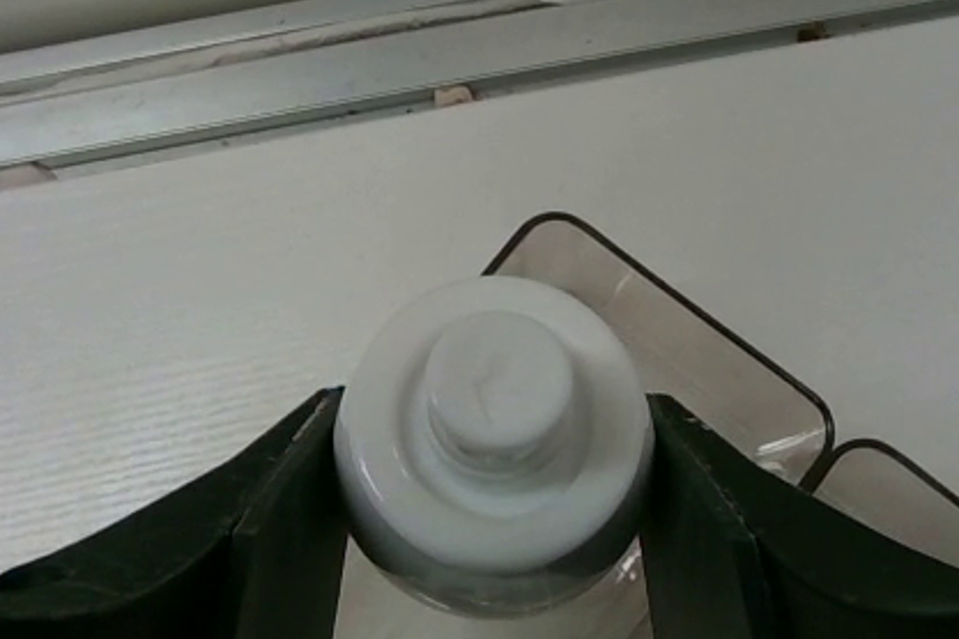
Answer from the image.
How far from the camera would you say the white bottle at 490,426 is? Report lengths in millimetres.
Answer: 104 mm
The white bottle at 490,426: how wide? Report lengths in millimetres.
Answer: 41 mm
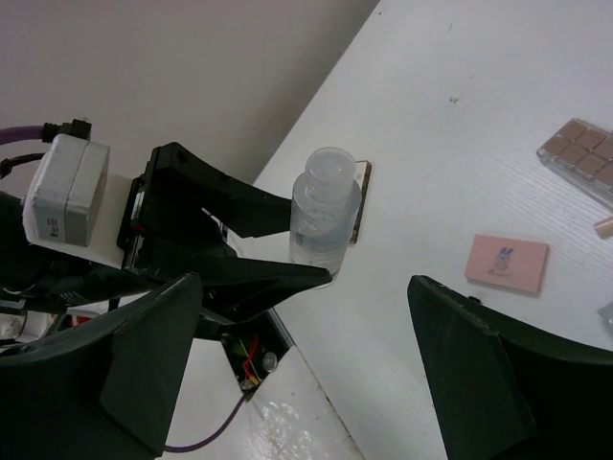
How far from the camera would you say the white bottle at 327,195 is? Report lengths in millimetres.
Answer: 211 mm
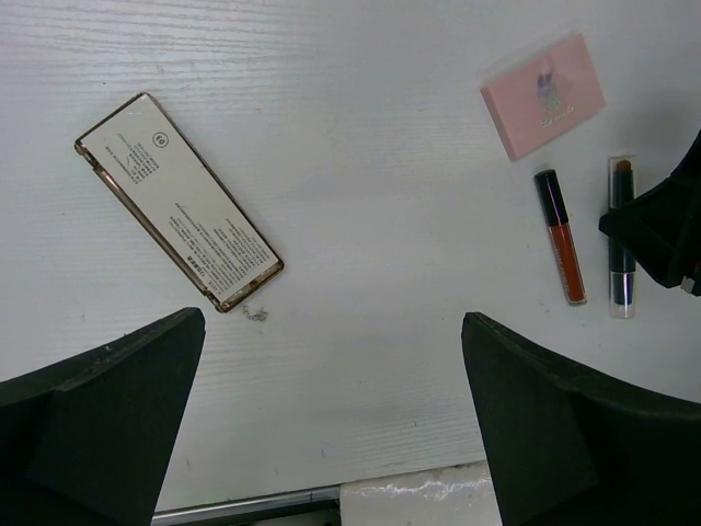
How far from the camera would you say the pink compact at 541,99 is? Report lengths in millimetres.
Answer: 279 mm
